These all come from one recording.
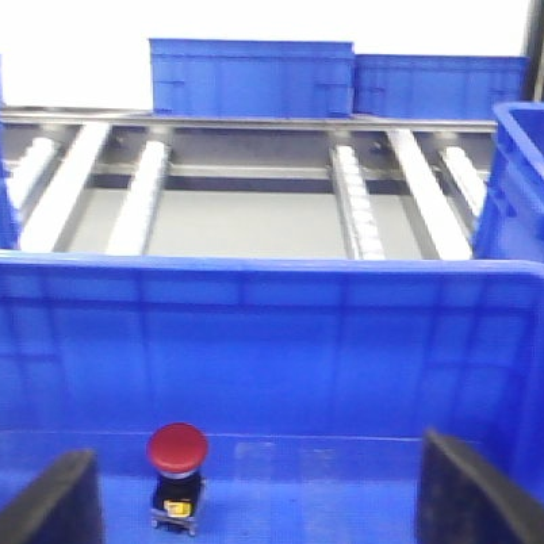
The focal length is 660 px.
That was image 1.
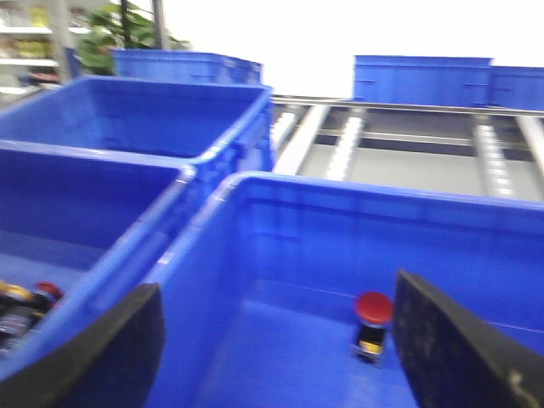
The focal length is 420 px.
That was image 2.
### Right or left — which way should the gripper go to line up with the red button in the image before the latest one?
Left

